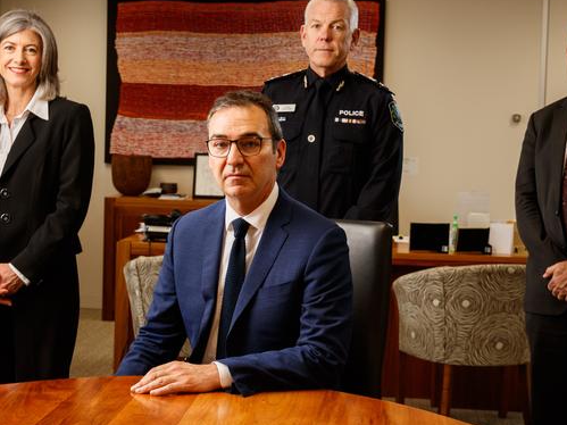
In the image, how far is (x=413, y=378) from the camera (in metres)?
4.05

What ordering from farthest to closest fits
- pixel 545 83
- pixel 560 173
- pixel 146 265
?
1. pixel 545 83
2. pixel 146 265
3. pixel 560 173

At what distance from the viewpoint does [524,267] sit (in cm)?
325

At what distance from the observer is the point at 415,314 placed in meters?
3.38

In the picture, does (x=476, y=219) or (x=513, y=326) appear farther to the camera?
(x=476, y=219)

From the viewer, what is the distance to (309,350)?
171 centimetres

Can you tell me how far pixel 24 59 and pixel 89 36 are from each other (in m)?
3.97

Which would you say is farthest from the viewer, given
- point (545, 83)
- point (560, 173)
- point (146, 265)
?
point (545, 83)

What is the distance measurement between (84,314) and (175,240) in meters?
4.64

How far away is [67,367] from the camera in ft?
8.96

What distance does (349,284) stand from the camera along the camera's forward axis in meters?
1.84

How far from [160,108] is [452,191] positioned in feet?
7.67

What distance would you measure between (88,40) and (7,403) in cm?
540

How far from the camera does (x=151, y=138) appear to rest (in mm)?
6379

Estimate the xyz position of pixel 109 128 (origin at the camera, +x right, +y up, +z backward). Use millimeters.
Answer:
(-1354, 651, -6443)

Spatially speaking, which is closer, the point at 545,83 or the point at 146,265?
the point at 146,265

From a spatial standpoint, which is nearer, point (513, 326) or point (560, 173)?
point (560, 173)

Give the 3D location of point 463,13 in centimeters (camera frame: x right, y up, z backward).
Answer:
(136, 151, -616)

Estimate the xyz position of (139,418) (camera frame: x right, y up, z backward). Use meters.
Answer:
(-0.24, -0.35, -1.39)

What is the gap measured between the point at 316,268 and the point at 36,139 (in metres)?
1.29

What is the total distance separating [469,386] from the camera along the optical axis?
3.95 m

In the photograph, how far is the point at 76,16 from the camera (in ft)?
21.3

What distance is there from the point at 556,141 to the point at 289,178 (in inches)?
37.1
